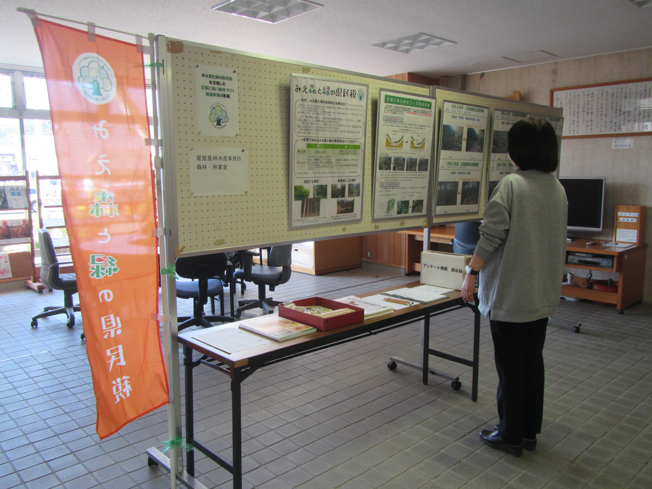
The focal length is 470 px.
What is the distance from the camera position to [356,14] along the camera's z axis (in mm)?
3891

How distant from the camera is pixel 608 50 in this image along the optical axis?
5023 mm

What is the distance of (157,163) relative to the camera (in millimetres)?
1814

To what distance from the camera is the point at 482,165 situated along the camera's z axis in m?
3.26

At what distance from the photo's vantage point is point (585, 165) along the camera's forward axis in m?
5.44

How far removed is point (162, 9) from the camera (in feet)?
12.4

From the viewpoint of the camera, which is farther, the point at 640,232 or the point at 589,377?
the point at 640,232

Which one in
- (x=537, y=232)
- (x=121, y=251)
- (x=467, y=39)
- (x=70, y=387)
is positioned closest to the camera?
(x=121, y=251)

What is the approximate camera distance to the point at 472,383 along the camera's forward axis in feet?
9.42

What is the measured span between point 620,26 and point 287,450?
14.8 ft

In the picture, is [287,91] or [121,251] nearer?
[121,251]

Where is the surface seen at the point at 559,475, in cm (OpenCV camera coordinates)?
(107, 106, 214)

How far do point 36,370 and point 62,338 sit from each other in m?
0.70

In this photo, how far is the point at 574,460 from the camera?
7.40 ft

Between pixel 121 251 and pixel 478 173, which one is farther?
pixel 478 173

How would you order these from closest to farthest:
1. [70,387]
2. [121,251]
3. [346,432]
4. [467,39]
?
[121,251] < [346,432] < [70,387] < [467,39]

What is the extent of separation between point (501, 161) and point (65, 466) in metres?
3.23

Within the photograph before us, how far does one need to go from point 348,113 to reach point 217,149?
0.76 meters

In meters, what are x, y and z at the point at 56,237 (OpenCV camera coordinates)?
(-3.56, -0.09, 6.17)

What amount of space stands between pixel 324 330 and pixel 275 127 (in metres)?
0.93

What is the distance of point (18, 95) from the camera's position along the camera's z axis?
5812mm

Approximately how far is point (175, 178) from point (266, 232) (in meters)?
0.50

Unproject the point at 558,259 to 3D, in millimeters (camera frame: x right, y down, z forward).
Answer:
(1094, 70, 2195)
